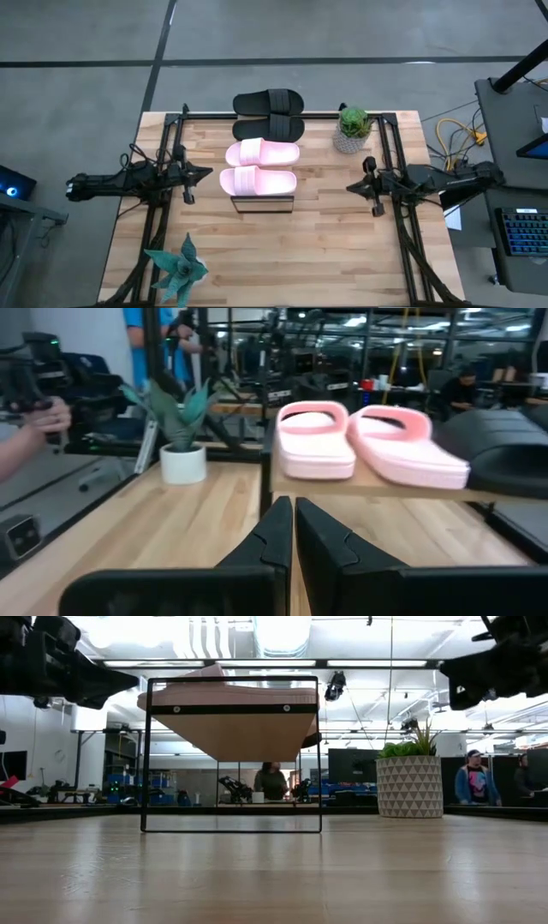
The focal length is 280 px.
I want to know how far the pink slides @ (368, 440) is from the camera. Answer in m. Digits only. 0.346
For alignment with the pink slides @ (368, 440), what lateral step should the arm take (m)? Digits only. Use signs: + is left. -0.109
